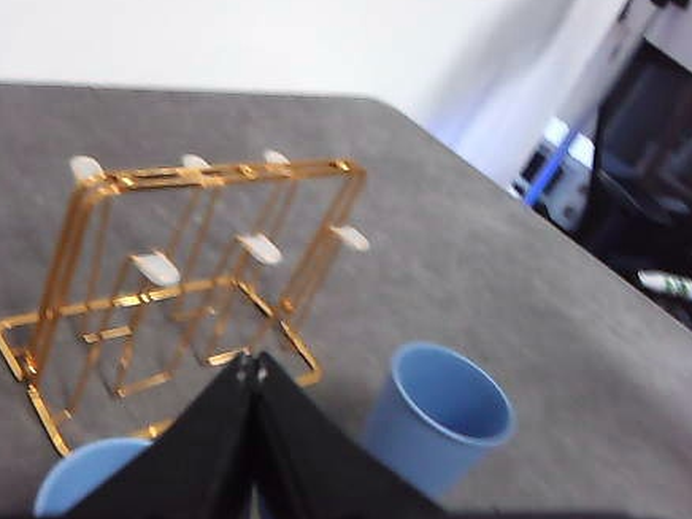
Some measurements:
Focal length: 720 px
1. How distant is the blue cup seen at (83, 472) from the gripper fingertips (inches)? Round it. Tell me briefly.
About 9 inches.
